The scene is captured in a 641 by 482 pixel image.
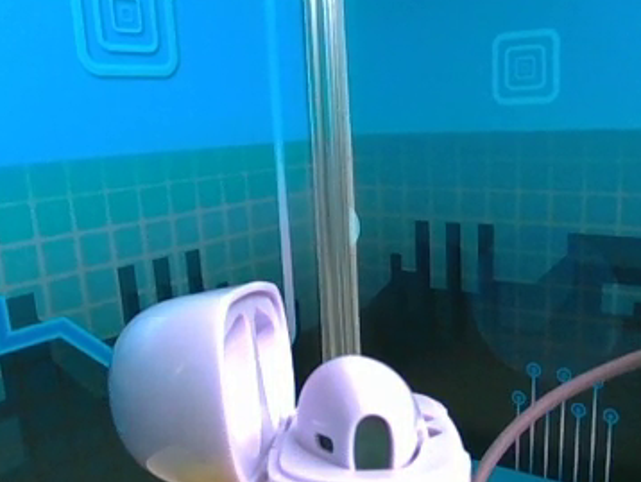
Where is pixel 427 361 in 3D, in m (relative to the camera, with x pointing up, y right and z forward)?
(-0.157, 0.140, 0.897)

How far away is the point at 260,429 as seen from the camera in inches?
3.03

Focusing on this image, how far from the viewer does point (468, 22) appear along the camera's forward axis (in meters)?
0.787

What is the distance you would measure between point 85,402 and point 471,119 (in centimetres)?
51.3

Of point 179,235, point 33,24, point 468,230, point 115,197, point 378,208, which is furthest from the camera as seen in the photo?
point 378,208

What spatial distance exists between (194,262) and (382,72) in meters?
0.327

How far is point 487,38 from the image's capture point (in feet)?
2.544

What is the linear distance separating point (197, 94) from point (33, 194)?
217 millimetres

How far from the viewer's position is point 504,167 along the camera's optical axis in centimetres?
78.9

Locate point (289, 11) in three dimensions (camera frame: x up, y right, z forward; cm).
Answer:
(27.7, -3.7, 86.9)

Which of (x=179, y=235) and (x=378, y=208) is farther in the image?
(x=378, y=208)

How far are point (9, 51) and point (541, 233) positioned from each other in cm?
55.4

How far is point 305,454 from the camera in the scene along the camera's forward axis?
6.6cm

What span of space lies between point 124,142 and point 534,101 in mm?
430

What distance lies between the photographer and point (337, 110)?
896mm

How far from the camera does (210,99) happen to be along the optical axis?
77.9 cm

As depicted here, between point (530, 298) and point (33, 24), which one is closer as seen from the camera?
point (33, 24)

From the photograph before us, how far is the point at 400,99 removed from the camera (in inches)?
33.75

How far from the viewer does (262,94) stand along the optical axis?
84.2 cm

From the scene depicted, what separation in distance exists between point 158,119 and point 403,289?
0.372 metres

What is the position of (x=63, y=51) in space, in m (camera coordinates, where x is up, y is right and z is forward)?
(0.168, -0.228, 0.646)

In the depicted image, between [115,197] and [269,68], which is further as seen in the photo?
[269,68]

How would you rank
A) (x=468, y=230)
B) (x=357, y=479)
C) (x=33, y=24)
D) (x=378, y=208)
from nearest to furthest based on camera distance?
(x=357, y=479) → (x=33, y=24) → (x=468, y=230) → (x=378, y=208)
